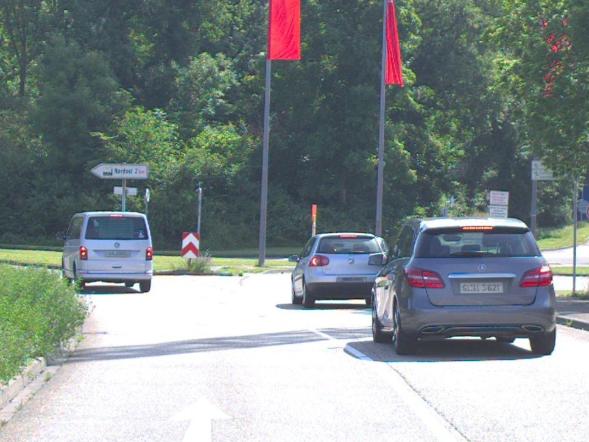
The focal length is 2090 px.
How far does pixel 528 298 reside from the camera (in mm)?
22094

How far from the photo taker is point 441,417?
1714 centimetres

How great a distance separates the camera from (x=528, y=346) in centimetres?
2201

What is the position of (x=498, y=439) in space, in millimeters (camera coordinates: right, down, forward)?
(1515, 1609, 15501)

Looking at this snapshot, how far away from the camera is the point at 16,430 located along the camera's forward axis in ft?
53.7

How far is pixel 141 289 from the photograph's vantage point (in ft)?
164

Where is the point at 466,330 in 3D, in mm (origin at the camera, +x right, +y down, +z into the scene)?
(1816, 1152, 22025)

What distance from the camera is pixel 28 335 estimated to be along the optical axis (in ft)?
64.4

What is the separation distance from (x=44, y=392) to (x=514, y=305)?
5558 millimetres

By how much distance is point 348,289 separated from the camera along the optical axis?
131 ft

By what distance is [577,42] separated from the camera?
4242 centimetres

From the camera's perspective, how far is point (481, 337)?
865 inches

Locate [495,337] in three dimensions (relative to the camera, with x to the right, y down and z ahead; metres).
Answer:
(2.12, 1.22, 21.97)

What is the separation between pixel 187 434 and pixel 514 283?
6.93 m
